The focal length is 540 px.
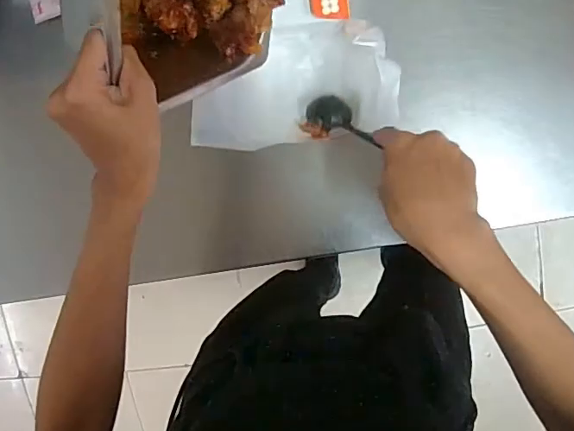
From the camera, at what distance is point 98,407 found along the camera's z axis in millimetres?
371

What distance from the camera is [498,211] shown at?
55.2cm

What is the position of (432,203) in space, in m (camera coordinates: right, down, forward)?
(0.098, -0.009, 0.351)

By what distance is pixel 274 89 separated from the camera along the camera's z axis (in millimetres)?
528

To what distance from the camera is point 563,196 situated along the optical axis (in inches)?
20.89

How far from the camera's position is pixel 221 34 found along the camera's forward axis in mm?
430

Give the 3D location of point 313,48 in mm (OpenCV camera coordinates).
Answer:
(27, -174, 535)

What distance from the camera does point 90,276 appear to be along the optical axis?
35.3 cm

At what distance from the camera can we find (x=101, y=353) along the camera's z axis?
1.204 feet

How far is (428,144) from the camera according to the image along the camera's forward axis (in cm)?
37.0

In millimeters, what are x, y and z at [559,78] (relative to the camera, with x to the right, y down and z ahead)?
(301, -156, 523)

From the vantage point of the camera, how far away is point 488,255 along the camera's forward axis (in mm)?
342
